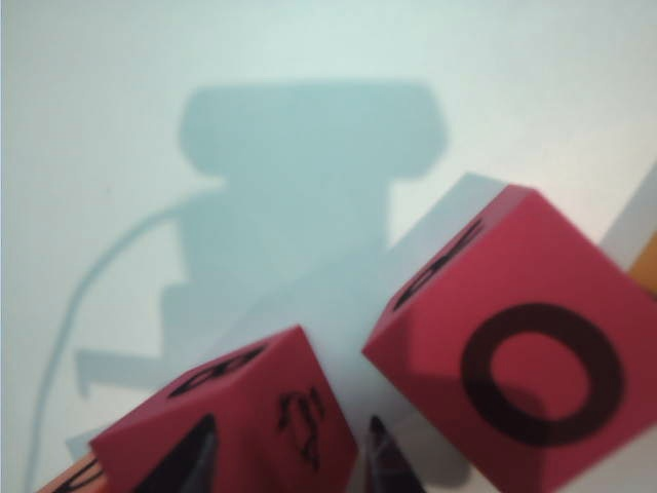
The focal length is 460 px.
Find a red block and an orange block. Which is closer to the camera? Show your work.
Red block: at (518, 339), depth ~ 9.6 cm
Orange block: at (83, 478), depth ~ 15.5 cm
Depths: 9.6 < 15.5
Answer: red block
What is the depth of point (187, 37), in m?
0.158
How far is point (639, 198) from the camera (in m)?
0.130
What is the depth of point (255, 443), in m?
0.117
